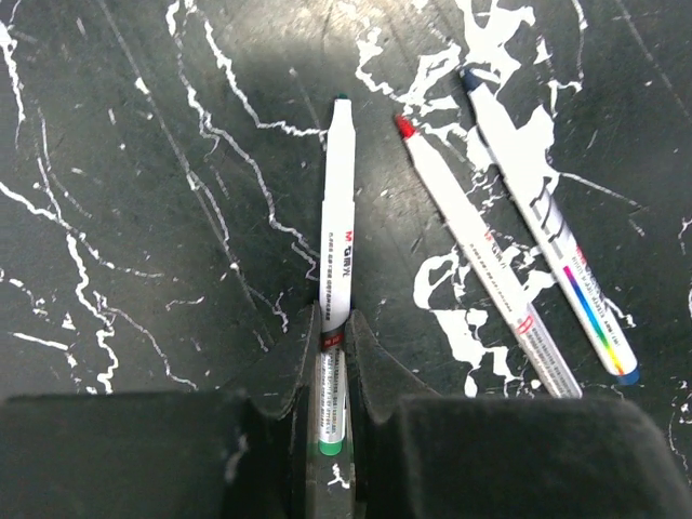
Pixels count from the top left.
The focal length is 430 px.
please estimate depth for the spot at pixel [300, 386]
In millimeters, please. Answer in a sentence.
In camera coordinates, the spot at pixel [300, 386] has a depth of 81 millimeters.
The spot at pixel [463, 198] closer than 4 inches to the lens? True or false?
False
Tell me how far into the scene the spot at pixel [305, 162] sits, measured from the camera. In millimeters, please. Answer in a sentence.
The distance from the camera to the spot at pixel [305, 162] is 129 millimeters.
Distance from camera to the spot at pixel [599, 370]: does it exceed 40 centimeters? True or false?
False
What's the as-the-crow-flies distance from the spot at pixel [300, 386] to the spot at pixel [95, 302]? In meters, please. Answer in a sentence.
The Euclidean distance from the spot at pixel [300, 386] to the spot at pixel [95, 302] measures 0.096 meters.
